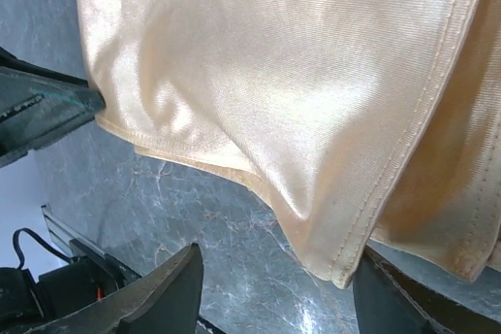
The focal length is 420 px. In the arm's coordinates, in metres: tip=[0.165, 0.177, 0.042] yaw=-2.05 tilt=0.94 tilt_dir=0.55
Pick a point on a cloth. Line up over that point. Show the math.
Cloth: pixel (366, 92)
Going straight down, the gripper lands at: (311, 237)
Gap right in the picture ~ 0.011 m
Gap up in the picture ~ 0.054 m
Picture right, in the arm's axes = (cos(yaw), sin(yaw)) = (cos(-2.05), sin(-2.05)) = (-0.461, -0.887)
Picture up, in the arm's axes = (-sin(yaw), cos(yaw)) = (0.887, -0.461)
Move = gap right * picture right + gap up * picture up = 0.011 * (-0.461, -0.887) + 0.054 * (0.887, -0.461) = (0.043, -0.035) m
New position = tip + move = (0.165, 0.177) + (0.043, -0.035) = (0.208, 0.142) m
Distance to move = sqrt(0.043**2 + (-0.035)**2) = 0.055 m
Lined up before moving (within 0.02 m)? 0.055 >= 0.02, so no
